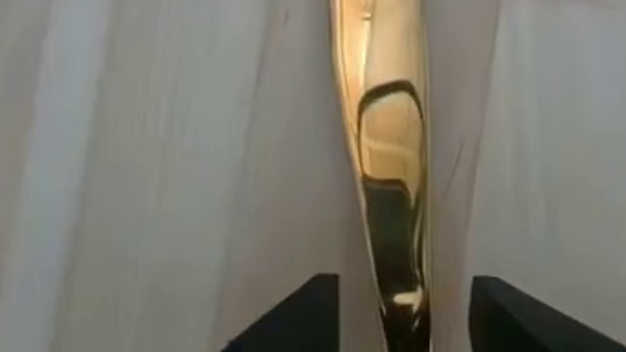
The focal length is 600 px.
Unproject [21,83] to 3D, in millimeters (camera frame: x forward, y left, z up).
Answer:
(124, 60, 19)

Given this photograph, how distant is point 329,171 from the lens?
11.8 centimetres

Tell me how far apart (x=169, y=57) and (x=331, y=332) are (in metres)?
0.066

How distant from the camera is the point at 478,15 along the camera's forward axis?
0.393 feet

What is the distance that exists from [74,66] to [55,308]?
49 millimetres

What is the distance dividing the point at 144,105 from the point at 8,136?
0.029 metres

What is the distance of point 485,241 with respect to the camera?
0.378 feet

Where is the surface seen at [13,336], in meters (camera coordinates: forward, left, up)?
(0.119, 0.060, -0.032)

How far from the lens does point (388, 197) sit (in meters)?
0.110

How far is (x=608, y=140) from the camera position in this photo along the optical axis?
4.56 inches

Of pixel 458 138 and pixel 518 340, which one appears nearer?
pixel 518 340

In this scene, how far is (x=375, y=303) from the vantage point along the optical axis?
11.2cm

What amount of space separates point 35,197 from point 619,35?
4.80 inches

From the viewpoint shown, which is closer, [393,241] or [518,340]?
[518,340]

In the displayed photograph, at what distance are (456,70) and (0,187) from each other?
9.5 centimetres

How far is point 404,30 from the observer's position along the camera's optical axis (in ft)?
0.375

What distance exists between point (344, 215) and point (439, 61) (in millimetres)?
36

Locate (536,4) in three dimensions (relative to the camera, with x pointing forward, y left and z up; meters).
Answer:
(0.119, -0.045, 0.034)

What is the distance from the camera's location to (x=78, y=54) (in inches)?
4.89

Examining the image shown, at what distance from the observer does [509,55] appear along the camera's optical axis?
119mm
